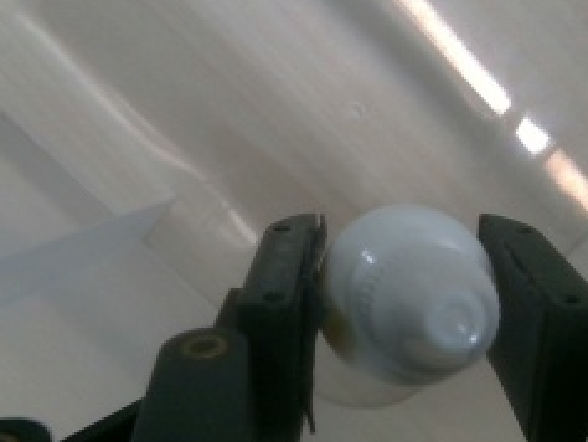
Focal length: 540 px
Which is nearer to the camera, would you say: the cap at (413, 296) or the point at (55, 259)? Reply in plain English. the cap at (413, 296)
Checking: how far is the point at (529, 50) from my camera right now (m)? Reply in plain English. Estimated at 0.143 m.
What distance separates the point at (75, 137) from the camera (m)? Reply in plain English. Close to 0.162 m.
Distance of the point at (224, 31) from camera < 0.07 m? no
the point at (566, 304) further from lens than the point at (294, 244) no
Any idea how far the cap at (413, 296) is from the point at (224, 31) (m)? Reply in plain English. roughly 0.106 m
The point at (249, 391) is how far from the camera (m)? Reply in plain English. Looks like 0.064 m.
